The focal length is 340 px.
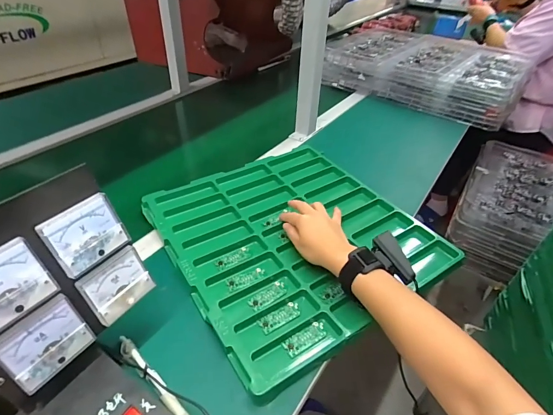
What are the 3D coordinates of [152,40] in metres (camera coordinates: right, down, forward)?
(-0.430, -0.580, 1.186)

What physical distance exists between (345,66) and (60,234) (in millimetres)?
956

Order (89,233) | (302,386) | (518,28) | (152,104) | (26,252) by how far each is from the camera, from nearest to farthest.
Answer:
(26,252), (89,233), (302,386), (152,104), (518,28)

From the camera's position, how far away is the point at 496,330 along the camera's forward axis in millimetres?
718

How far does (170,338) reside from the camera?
0.422 meters

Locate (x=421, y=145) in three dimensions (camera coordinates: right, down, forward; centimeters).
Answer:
(35.8, -15.3, 84.2)

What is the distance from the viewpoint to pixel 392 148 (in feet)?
2.752

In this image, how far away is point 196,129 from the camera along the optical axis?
1.080m

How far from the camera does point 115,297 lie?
352mm

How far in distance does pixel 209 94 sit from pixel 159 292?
30.37 inches

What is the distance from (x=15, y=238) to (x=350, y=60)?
100.9 cm

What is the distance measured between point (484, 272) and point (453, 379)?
669 mm

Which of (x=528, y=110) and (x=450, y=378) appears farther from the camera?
(x=528, y=110)

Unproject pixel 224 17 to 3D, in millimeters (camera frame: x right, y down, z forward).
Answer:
(-217, -798, 1434)

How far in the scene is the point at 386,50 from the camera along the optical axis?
111.5cm

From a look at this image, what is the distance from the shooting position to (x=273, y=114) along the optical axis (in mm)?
989

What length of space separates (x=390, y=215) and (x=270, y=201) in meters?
0.214

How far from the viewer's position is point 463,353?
0.310m

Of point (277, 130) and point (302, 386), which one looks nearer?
point (302, 386)

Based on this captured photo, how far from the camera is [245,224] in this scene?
573 millimetres

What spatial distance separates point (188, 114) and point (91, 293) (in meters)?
0.823

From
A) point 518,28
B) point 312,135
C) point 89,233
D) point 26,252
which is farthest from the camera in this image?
point 518,28
